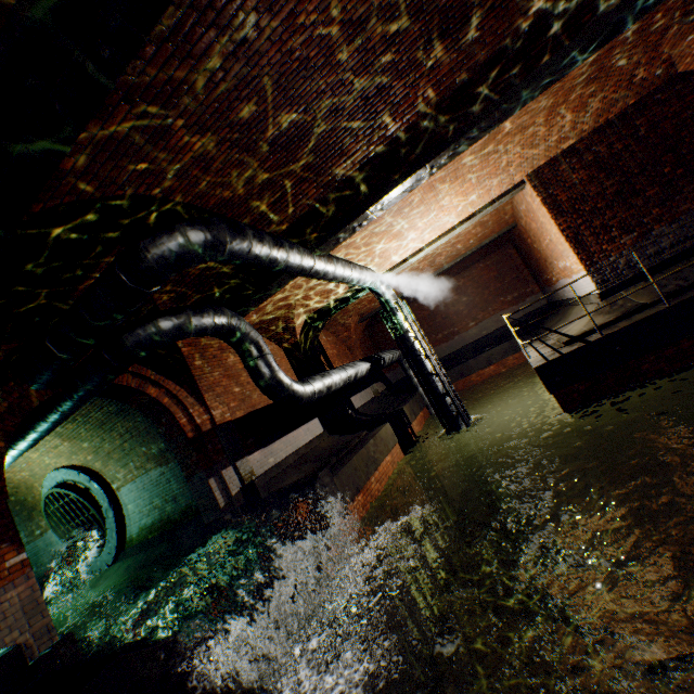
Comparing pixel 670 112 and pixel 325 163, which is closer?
pixel 325 163

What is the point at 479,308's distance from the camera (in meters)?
19.7

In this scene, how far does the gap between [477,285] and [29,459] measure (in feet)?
67.0

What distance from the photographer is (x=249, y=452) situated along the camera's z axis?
9.14m

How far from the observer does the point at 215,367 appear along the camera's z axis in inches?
350

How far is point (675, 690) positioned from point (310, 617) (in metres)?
5.90

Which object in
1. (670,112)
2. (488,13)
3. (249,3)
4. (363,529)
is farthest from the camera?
(670,112)

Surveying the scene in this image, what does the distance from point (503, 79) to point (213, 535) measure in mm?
10144

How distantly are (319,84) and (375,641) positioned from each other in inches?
348

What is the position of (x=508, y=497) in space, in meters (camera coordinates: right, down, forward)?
(4.82, 4.50, 10.39)

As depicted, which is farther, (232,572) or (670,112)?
(670,112)

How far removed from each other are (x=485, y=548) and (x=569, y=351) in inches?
274

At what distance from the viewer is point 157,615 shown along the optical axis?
5562 millimetres

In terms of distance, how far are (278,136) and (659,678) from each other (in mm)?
10261

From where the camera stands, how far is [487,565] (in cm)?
1002

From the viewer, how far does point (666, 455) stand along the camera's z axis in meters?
7.18

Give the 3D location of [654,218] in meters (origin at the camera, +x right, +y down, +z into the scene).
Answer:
(7.65, -3.20, 8.63)

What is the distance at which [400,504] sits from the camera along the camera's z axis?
380 inches

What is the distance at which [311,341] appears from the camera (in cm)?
1348

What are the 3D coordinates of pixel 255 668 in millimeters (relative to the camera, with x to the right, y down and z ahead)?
(-1232, 4322, 4664)

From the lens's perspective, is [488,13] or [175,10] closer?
[175,10]

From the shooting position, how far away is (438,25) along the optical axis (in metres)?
4.07

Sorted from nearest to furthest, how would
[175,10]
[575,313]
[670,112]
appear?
[175,10] < [670,112] < [575,313]
